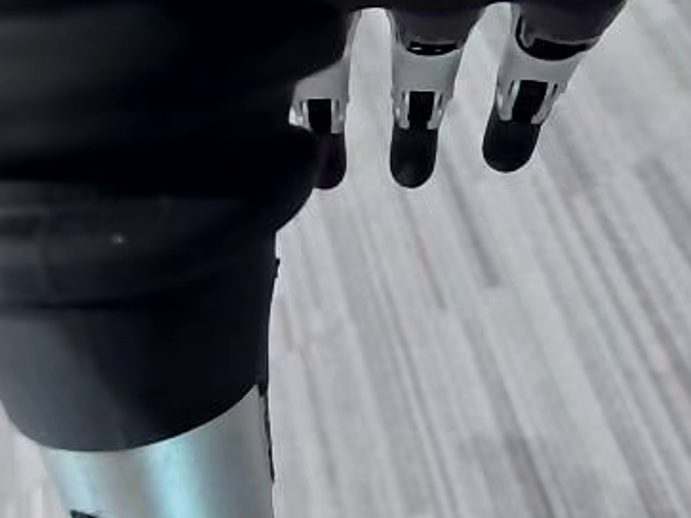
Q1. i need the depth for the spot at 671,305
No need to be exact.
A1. 0.60 m.

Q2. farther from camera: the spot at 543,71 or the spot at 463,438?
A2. The spot at 463,438.

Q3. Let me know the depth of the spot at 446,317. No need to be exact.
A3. 0.77 m.

